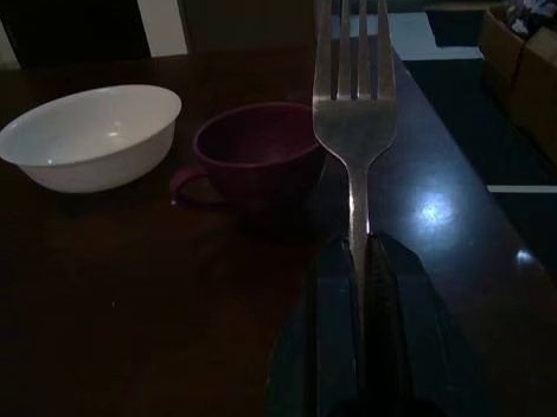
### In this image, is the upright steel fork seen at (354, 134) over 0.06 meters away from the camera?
yep

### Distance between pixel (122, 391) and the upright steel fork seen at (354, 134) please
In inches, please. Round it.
roughly 8 inches

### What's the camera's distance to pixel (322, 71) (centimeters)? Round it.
roughly 14 centimeters

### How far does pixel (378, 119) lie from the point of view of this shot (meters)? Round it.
roughly 0.13 meters

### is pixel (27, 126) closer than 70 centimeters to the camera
yep

